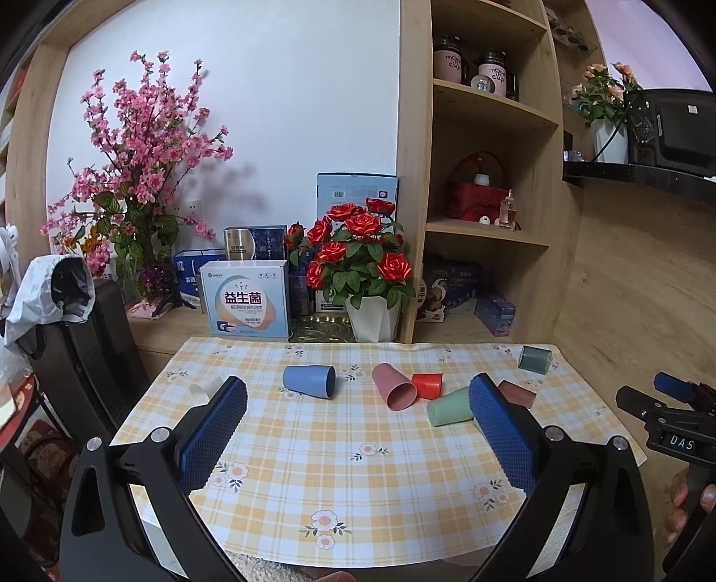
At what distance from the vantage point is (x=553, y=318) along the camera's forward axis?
29.93 inches

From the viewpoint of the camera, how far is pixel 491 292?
97.4 centimetres

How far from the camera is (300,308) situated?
970 mm

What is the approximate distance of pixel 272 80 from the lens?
0.768m

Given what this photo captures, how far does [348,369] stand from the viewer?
26.83 inches

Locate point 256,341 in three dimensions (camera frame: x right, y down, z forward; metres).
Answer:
(-0.295, 0.130, 0.776)

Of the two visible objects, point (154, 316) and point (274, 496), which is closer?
point (274, 496)

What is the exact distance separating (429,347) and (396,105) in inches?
33.32

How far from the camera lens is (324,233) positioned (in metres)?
0.644

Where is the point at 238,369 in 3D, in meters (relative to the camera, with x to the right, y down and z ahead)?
(-0.303, 0.184, 0.648)

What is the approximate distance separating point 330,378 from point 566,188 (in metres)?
0.847

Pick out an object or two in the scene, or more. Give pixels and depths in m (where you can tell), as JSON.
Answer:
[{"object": "pink blossom branch", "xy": [135, 147]}, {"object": "desk", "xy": [151, 353], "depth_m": 0.741}]

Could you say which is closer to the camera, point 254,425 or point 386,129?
point 254,425

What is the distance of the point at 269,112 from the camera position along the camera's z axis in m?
0.824

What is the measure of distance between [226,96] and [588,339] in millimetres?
1531

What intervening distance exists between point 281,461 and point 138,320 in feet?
2.975

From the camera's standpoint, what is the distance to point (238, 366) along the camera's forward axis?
0.656 metres

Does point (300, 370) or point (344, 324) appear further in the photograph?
point (344, 324)
